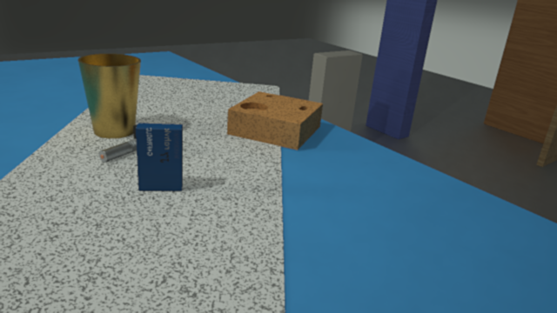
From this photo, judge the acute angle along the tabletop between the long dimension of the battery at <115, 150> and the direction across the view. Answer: 58°
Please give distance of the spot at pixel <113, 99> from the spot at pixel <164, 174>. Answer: 15.8 centimeters
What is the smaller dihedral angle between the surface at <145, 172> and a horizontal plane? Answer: 90°
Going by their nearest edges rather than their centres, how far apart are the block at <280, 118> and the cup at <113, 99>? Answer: 11.8 centimeters
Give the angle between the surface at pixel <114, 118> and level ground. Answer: 83°
